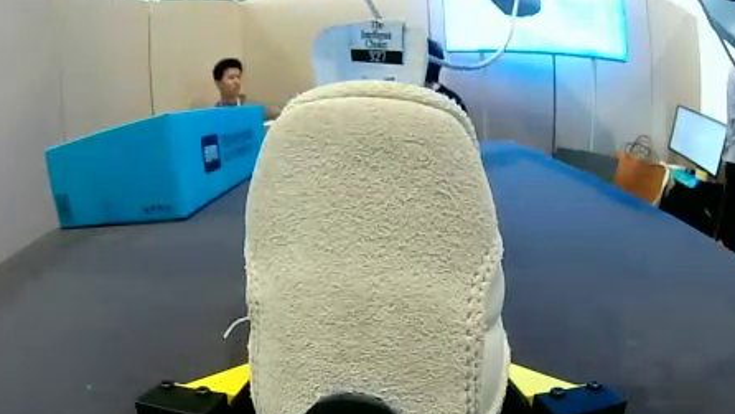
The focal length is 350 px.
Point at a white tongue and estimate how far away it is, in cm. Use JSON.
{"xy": [376, 248], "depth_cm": 6.7}
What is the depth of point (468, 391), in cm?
6.8
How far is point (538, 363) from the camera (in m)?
0.154
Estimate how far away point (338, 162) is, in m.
0.065
